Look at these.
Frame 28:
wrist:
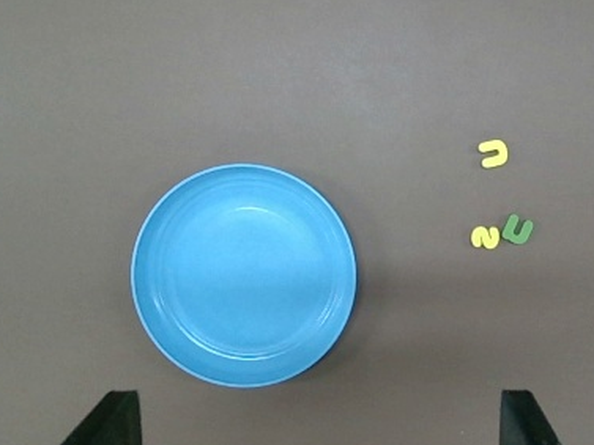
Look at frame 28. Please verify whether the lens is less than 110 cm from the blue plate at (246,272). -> Yes
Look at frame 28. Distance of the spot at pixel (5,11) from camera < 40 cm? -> No
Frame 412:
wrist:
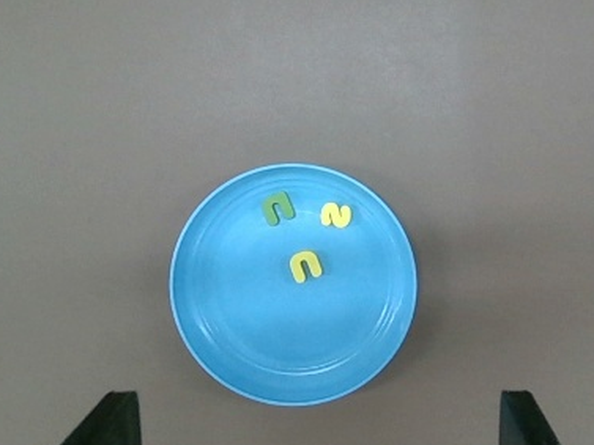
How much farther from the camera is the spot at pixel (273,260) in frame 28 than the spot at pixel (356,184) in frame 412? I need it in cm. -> 7.8 cm
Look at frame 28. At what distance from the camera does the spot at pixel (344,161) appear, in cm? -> 55.3 cm
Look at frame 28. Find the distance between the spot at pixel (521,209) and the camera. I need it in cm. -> 53.9 cm
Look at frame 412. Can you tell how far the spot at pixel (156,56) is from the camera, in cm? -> 50.9 cm
